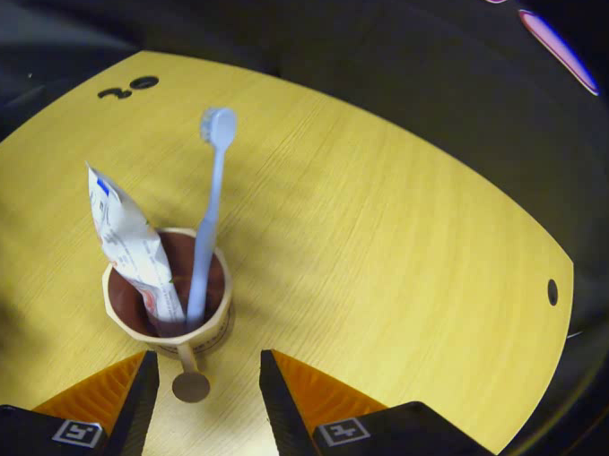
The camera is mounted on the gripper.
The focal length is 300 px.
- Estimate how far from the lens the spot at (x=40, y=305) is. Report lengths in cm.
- 17.8 cm.
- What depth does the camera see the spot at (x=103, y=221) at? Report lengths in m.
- 0.111 m.
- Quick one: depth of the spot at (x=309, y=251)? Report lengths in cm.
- 28.1 cm.
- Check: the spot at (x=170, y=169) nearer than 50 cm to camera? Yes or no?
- Yes.
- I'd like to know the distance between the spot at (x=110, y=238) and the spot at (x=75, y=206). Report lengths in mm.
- 206 mm.
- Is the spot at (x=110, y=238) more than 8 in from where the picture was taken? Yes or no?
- No.
